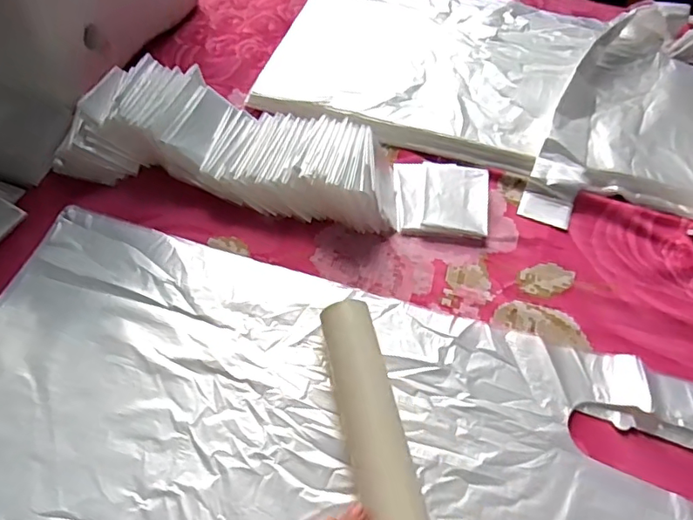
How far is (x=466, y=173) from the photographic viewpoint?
0.538 metres

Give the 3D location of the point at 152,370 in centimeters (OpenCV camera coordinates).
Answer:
(-15.0, 8.5, 41.0)

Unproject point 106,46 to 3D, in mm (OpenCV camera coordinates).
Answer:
(-258, -229, 572)

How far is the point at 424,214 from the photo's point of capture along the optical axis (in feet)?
1.666

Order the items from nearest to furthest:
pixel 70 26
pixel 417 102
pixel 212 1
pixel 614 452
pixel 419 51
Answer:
pixel 614 452
pixel 70 26
pixel 417 102
pixel 419 51
pixel 212 1

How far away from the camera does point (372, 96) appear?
595 mm

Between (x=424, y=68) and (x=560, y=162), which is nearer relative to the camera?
(x=560, y=162)

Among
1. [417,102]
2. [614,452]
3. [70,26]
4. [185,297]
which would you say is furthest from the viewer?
[417,102]

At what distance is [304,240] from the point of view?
49.9cm

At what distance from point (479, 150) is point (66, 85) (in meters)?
0.423

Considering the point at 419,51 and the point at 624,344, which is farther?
the point at 419,51

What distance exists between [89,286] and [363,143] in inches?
10.72

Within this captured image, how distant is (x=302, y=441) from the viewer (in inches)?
15.07

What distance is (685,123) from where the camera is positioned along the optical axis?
1.950 ft

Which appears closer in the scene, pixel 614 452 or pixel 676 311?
pixel 614 452

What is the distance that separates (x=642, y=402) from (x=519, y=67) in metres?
0.407

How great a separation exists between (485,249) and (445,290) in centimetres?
6.1

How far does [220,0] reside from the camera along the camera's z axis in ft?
2.376

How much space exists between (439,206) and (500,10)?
1.168 feet

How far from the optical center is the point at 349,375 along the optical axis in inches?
15.42

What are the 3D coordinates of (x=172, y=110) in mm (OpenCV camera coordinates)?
(-167, -143, 512)

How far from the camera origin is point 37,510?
34.9 cm

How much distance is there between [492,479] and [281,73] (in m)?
0.468
